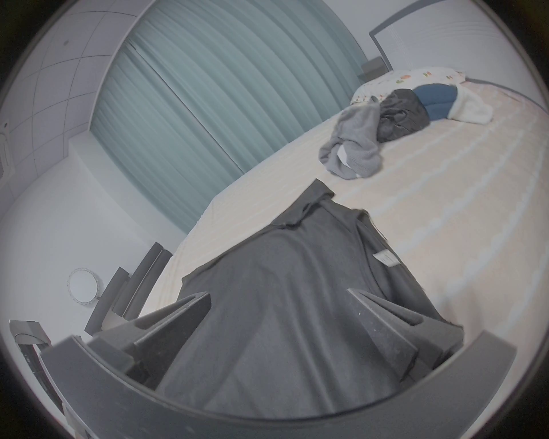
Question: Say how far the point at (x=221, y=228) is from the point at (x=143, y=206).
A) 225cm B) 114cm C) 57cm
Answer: A) 225cm

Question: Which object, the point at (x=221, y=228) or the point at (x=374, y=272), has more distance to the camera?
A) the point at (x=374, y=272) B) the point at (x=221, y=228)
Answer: B) the point at (x=221, y=228)

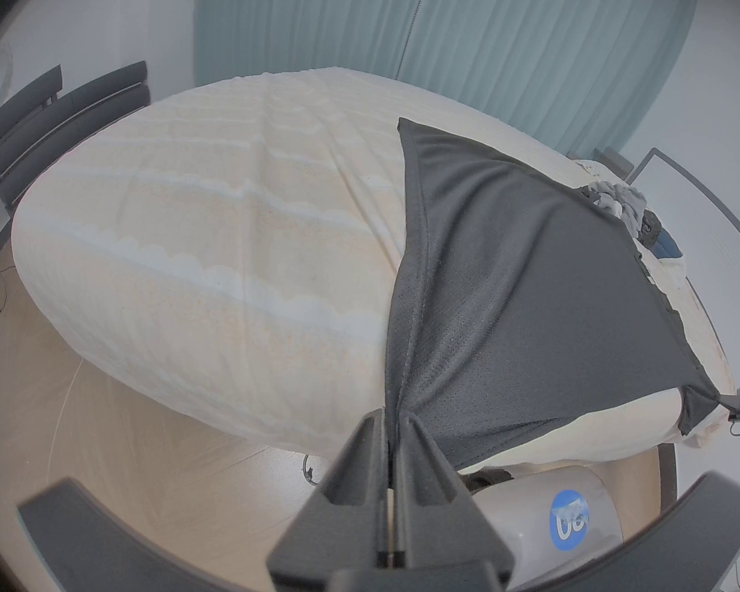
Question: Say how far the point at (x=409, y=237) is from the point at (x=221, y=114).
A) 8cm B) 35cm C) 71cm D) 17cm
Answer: B) 35cm

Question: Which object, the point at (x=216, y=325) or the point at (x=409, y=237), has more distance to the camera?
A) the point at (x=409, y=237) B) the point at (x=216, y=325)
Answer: A) the point at (x=409, y=237)

